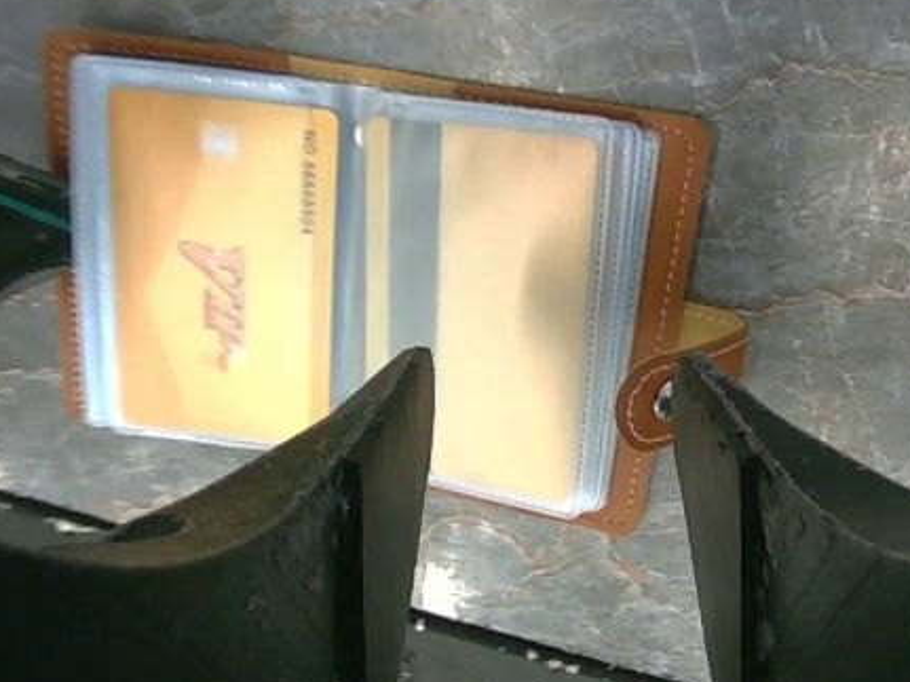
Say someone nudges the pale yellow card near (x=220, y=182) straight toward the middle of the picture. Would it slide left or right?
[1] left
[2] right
2

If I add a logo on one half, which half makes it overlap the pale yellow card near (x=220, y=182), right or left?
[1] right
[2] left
2

